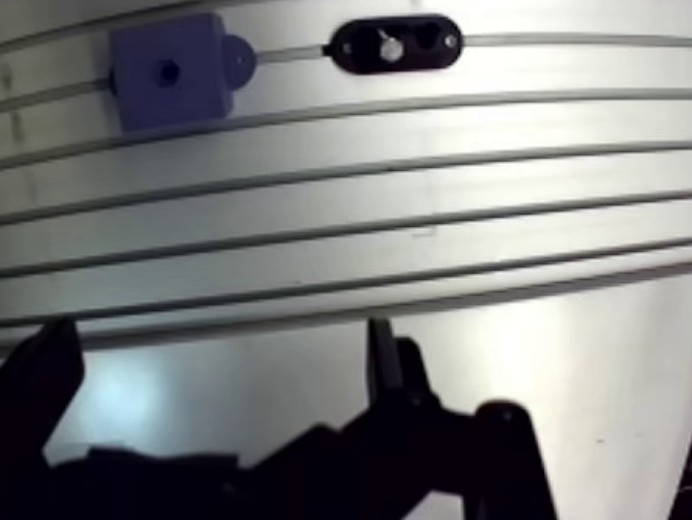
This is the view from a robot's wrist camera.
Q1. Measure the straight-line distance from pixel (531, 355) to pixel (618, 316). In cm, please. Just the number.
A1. 9.9

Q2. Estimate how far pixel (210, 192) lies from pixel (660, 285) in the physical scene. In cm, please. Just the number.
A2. 44.1

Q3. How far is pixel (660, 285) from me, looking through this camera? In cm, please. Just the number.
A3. 54.3

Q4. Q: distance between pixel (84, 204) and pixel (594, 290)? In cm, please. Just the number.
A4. 47.4

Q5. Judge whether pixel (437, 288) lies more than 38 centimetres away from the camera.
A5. Yes

